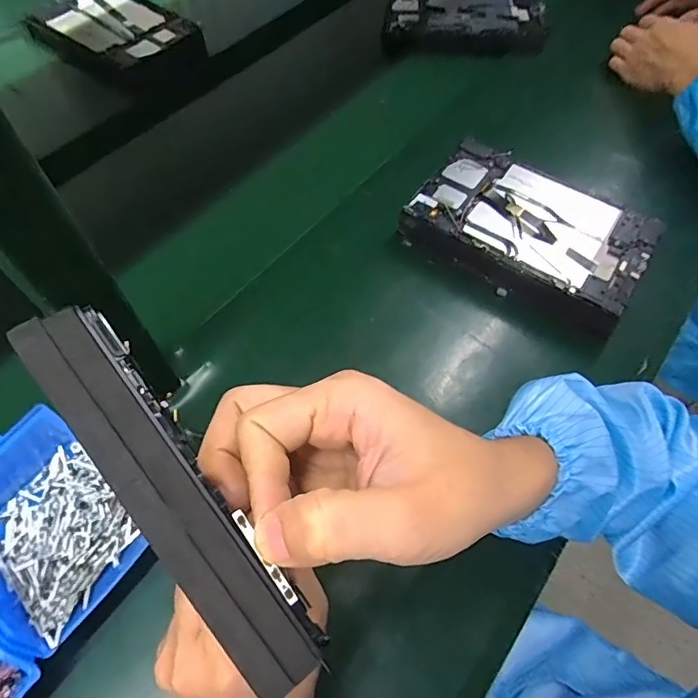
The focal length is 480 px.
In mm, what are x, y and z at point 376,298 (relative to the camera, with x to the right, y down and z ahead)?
(29, -53, 513)

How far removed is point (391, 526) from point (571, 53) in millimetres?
811

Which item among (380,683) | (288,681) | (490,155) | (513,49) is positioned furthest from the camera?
(513,49)

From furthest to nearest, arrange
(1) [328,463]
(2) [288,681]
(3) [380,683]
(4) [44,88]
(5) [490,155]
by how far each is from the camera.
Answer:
(4) [44,88]
(5) [490,155]
(3) [380,683]
(1) [328,463]
(2) [288,681]

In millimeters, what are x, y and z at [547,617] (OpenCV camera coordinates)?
(214, 290, 504)

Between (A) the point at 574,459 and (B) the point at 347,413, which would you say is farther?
(A) the point at 574,459

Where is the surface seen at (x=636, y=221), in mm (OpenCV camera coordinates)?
(302, -132, 504)

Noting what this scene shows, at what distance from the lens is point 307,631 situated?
0.529ft

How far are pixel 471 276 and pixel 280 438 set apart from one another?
0.39 m

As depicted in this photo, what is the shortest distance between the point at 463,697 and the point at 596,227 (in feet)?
1.49

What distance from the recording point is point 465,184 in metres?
0.54

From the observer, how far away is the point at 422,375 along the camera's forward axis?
470 millimetres

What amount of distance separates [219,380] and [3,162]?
0.26m

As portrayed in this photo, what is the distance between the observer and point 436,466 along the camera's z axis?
0.17 m

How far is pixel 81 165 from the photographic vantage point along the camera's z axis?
0.61 meters

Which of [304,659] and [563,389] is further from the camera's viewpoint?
[563,389]

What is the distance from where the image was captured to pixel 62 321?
0.533ft

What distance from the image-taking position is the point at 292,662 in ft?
0.51

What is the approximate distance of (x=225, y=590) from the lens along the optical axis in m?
0.15

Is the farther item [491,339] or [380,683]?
[491,339]

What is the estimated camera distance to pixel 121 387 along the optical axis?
0.535 ft

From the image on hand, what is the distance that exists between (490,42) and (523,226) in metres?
0.39

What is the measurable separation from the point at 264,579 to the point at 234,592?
0.01 metres
